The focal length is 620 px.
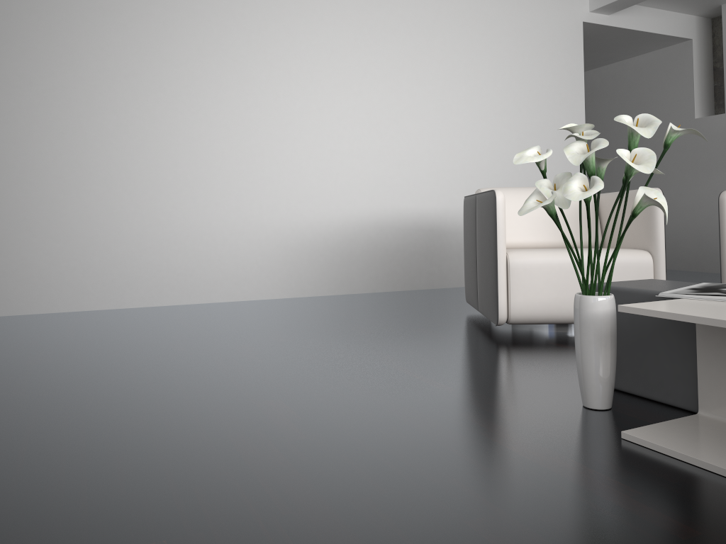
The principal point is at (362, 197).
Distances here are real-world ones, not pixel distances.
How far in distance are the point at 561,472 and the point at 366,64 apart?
369 centimetres

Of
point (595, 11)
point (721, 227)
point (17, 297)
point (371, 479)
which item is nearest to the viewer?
point (371, 479)

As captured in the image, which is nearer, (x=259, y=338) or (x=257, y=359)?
(x=257, y=359)

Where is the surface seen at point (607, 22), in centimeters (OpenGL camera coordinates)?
(220, 158, -562)

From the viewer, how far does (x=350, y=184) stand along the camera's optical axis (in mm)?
4514

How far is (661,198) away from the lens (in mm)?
1604

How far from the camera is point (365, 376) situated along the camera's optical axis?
2101 millimetres

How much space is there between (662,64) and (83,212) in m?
5.63

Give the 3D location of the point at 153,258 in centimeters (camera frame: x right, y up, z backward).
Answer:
(-132, -39, -393)

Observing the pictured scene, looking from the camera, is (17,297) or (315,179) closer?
(17,297)

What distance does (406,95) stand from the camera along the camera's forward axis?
4738 millimetres

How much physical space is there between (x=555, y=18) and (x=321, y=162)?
2525 millimetres

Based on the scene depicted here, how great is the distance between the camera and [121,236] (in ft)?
12.7

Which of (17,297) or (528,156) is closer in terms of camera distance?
(528,156)

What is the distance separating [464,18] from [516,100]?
2.62ft

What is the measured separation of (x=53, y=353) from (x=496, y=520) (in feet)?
6.83

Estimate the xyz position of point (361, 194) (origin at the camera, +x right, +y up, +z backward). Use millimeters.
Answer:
(-13, 20, -4547)

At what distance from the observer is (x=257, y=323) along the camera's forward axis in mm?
3232

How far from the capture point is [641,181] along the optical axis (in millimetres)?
6625

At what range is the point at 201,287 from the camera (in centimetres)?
405

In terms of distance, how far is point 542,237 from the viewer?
3320mm

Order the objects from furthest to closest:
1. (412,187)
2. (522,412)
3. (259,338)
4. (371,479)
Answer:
(412,187)
(259,338)
(522,412)
(371,479)

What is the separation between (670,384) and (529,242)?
162 centimetres
